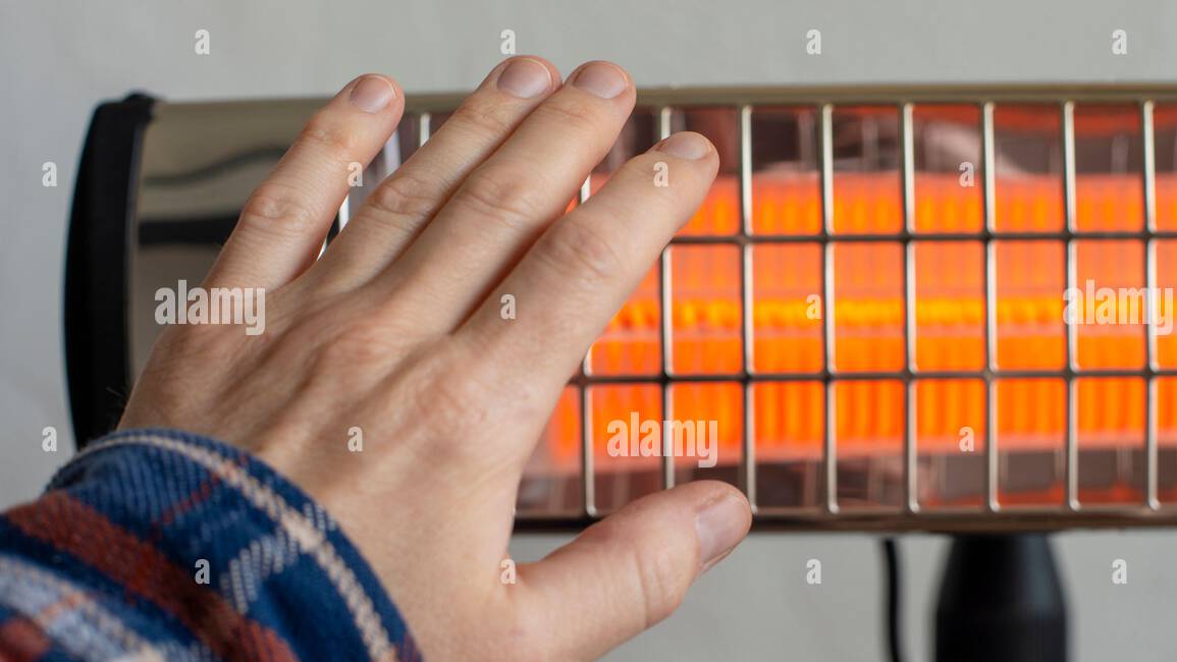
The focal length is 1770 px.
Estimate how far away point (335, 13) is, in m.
0.806
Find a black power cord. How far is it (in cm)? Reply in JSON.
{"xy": [897, 641], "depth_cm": 67.3}
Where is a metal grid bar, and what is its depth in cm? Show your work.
Position in the image: (830, 312)
Edges: (825, 105), (830, 510)
Span in pixels = sqrt((830 - 825)^2 + (510 - 105)^2) = 405 px
True span ≈ 11.8 cm
Depth = focal length * true span / span in pixels = 1770 * 11.8 / 405 = 51.6 cm
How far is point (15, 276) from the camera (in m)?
0.828
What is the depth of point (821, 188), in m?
0.515
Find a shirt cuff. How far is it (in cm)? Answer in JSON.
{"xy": [243, 648], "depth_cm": 39.3}
